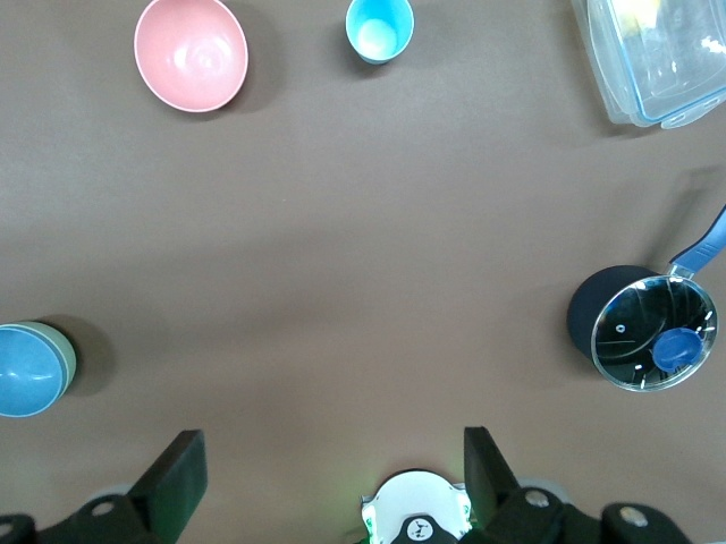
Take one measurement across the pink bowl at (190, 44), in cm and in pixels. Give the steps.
Real size ≈ 13.4 cm
Opposite edges: (135, 56), (247, 56)
Size in the image = 247 - 135 = 112 px
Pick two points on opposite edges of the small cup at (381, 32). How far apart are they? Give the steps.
Real size ≈ 8.0 cm
Opposite edges: (346, 32), (412, 32)
Size in the image = 412 - 346 = 66 px
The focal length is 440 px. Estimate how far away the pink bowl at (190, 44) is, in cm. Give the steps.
Distance from the camera = focal length · real size / size in the image = 440 · 13.4 / 112 = 52.6 cm
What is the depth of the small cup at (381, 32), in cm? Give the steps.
Distance from the camera = focal length · real size / size in the image = 440 · 8.0 / 66 = 53.3 cm
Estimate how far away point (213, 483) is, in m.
0.74
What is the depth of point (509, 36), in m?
0.57
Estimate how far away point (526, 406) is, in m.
0.71
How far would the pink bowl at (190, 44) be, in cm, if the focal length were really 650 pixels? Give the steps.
Distance from the camera = focal length · real size / size in the image = 650 · 13.4 / 112 = 77.8 cm
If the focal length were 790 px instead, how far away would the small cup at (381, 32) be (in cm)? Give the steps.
Distance from the camera = focal length · real size / size in the image = 790 · 8.0 / 66 = 95.8 cm
